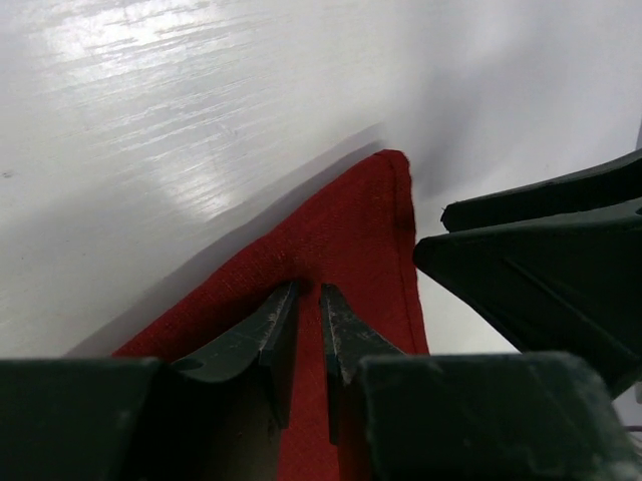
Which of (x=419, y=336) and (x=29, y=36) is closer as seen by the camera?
(x=29, y=36)

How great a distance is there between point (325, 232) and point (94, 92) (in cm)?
9.0

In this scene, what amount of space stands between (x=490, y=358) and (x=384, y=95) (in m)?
0.151

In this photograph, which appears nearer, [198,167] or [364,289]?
[198,167]

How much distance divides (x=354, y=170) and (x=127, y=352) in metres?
0.104

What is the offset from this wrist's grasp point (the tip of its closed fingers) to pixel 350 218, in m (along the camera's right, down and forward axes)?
(0.017, -0.028, 0.015)

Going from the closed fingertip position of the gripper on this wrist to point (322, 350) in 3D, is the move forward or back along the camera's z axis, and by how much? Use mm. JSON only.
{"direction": "forward", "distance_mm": 27}

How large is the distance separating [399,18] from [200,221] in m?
0.113

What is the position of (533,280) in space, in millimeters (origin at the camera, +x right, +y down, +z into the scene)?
(72, 12, 134)

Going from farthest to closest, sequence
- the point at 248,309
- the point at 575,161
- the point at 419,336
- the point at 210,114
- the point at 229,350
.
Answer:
the point at 575,161, the point at 419,336, the point at 248,309, the point at 210,114, the point at 229,350

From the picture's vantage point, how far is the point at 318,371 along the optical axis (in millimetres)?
179

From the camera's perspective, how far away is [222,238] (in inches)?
5.49

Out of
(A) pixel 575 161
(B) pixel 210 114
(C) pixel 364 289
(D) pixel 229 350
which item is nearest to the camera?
(D) pixel 229 350

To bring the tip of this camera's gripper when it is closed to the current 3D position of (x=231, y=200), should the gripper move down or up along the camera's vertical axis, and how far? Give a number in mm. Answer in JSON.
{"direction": "up", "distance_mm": 32}

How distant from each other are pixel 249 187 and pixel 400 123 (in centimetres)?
7.9

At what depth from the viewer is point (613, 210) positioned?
0.386 ft

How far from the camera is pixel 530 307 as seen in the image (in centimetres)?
13.8

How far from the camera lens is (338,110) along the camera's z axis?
0.502ft

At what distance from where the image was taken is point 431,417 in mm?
31

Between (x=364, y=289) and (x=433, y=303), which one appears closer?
(x=364, y=289)

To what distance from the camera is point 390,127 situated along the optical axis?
173 millimetres

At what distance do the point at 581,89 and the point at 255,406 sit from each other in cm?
32.1

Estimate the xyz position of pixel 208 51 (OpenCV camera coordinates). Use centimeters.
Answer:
(-3.5, -5.8, 11.7)

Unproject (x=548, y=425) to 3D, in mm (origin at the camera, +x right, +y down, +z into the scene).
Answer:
(18, 14, 30)

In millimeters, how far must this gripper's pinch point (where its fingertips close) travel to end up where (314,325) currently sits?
27

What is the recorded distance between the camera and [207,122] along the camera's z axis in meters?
0.123

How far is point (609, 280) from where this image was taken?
4.72 inches
